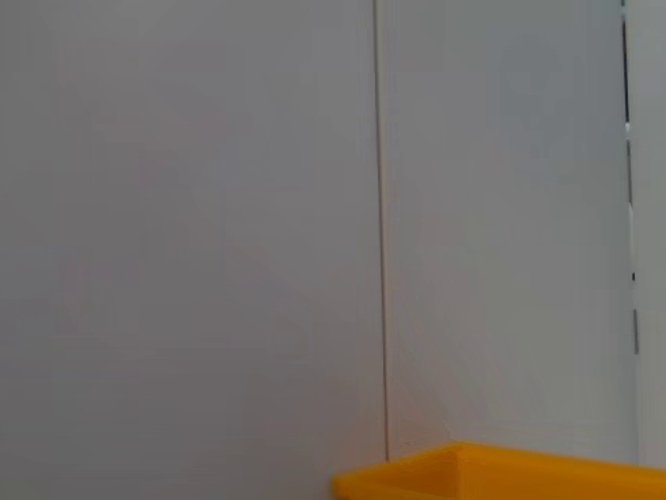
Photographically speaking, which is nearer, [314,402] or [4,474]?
[4,474]

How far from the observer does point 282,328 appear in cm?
47.8

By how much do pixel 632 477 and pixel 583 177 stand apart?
338 mm

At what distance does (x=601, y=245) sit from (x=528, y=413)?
8.02 inches

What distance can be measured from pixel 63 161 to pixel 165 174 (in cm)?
5.7

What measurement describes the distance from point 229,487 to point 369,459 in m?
0.12

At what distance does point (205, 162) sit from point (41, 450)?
0.542 ft

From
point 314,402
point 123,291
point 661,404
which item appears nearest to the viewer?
point 123,291

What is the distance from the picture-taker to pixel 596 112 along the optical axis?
804mm

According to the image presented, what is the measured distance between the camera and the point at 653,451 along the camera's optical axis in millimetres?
838

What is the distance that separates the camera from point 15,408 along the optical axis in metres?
0.35

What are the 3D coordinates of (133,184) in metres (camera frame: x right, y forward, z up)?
(-0.097, 0.402, 0.032)

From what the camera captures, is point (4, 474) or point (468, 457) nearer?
point (4, 474)

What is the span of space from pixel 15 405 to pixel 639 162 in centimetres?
67.8

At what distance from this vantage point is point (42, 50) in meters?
0.37

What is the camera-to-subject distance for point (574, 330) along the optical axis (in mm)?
755

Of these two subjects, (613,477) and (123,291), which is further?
(613,477)

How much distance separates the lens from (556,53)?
0.75 meters

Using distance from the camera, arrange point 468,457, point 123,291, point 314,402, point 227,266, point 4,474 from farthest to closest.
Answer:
point 468,457 > point 314,402 > point 227,266 > point 123,291 > point 4,474

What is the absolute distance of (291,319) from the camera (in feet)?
1.59

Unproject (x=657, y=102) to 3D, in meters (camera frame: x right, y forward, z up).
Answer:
(0.320, 0.834, 0.146)

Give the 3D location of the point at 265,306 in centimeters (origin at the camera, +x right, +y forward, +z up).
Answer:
(-3.8, 46.8, -3.2)

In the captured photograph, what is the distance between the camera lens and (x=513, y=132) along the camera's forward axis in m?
0.69
